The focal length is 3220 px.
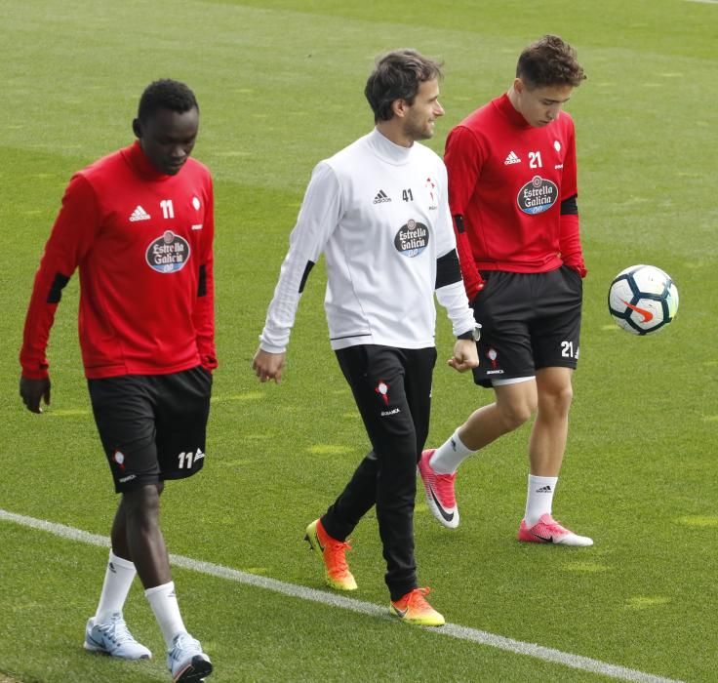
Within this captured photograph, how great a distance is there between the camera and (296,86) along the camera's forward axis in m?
42.0

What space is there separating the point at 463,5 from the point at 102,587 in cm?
4733

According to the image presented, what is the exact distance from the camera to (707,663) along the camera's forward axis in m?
11.9

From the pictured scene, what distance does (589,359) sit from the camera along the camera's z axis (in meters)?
21.3

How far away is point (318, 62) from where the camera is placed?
45.6m

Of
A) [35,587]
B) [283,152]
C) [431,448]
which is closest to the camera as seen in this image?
[35,587]

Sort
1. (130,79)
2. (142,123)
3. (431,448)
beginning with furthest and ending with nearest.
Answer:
(130,79)
(431,448)
(142,123)

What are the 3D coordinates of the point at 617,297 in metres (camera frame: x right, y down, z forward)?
(1.29, -0.22, 16.09)

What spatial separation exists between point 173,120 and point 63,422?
293 inches

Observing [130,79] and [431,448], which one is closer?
[431,448]

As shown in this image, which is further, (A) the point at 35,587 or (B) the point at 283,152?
(B) the point at 283,152

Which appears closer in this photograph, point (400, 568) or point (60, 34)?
point (400, 568)

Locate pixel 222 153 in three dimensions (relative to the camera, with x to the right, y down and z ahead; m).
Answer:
(-1.45, -2.00, 34.31)

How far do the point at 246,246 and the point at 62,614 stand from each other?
47.9 ft

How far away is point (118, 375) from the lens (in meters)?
11.2

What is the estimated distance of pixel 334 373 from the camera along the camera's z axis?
67.5 ft

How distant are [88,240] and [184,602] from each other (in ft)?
8.08

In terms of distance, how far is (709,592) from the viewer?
44.0ft

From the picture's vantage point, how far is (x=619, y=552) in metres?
14.5

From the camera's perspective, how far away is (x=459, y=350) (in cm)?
1314

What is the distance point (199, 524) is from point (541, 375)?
5.74ft

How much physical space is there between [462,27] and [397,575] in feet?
137

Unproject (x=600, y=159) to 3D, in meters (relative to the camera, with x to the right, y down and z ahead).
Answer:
(2.55, -1.93, 34.09)
